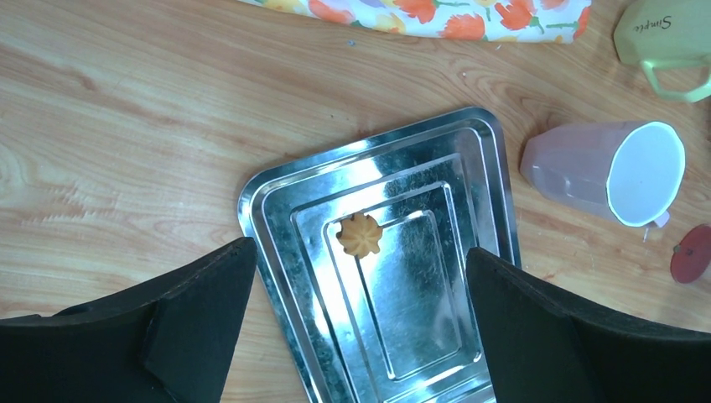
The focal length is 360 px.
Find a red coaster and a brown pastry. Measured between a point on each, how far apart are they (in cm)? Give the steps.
Red coaster: pixel (692, 251), depth ≈ 49.5 cm
Brown pastry: pixel (359, 235), depth ≈ 33.4 cm
Difference in the image plane ≈ 46.1 cm
Depth difference = 49.5 − 33.4 = 16.1 cm
Straight-line distance = √(difference in the image plane² + depth difference²) = √(46.1² + 16.1²) = 48.8 cm
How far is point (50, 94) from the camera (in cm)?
25.0
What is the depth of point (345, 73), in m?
0.306
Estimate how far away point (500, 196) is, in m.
0.370
